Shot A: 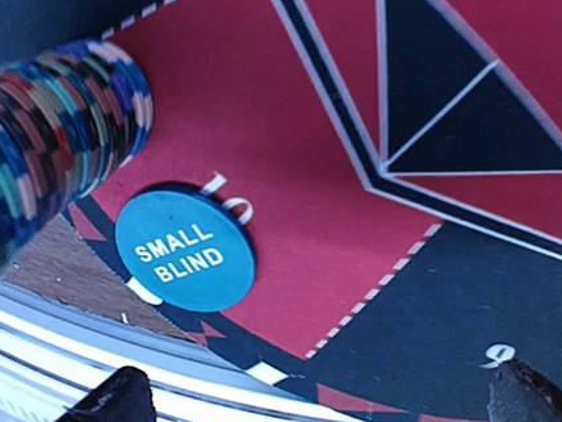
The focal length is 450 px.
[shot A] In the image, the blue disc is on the left.
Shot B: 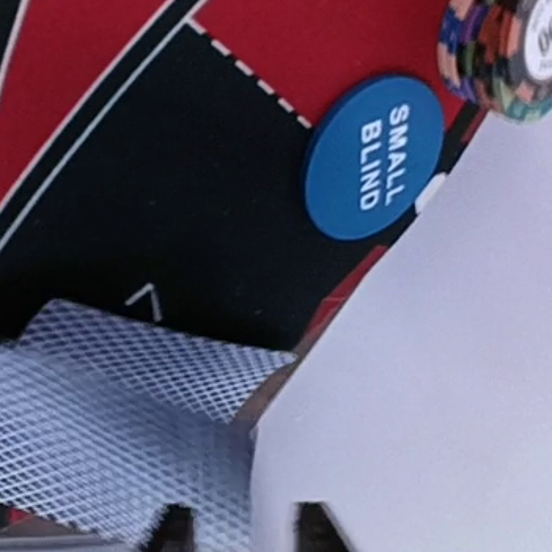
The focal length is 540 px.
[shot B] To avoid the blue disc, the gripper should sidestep left.
